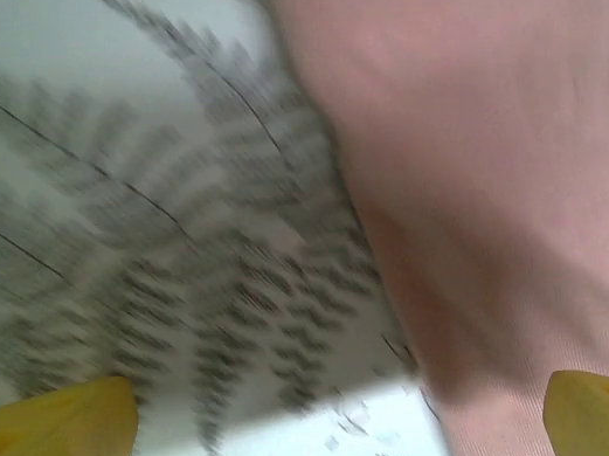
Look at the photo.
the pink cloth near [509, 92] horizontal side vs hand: Right
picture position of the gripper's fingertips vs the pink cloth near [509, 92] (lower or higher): Lower
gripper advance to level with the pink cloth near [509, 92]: 1.7 in
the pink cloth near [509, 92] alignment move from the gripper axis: Right: 1.6 in / up: 2.1 in
